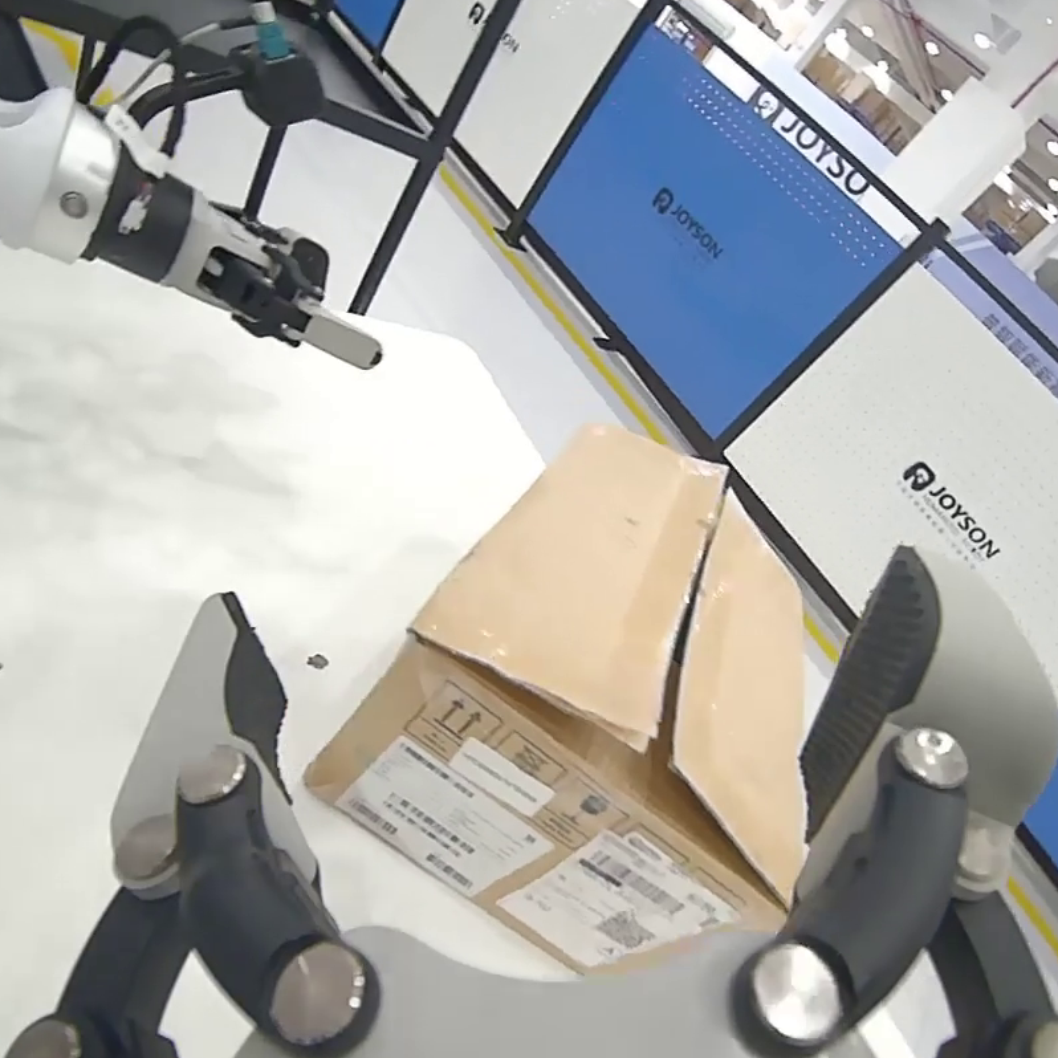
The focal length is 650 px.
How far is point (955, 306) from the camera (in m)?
2.11
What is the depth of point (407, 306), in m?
1.97
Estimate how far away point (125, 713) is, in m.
0.34
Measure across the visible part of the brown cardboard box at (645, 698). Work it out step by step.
True size ≈ 31.7 cm
Endpoints: (495, 916), (759, 535)
Apparent size = √((759 − 495)² + (916 − 535)²) = 464 px
